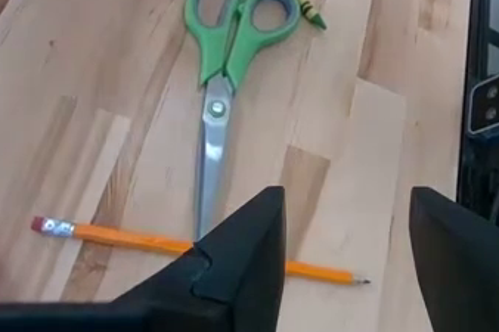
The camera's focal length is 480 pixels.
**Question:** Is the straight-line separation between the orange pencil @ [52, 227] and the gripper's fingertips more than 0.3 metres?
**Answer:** No.

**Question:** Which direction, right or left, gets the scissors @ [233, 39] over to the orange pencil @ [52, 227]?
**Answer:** left

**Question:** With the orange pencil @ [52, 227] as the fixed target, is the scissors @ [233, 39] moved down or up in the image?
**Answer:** down

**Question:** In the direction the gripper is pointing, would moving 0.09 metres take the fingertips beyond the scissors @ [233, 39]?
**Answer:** No.

